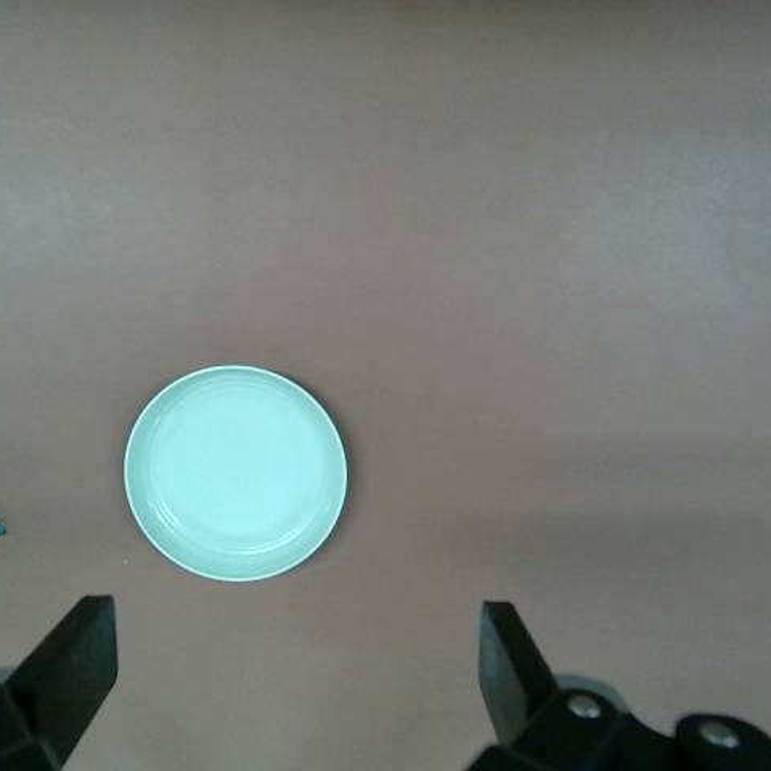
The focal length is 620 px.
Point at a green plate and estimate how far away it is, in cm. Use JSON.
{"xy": [235, 473], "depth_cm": 57.3}
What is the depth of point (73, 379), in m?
0.570
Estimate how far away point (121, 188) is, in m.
0.545
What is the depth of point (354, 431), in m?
0.572
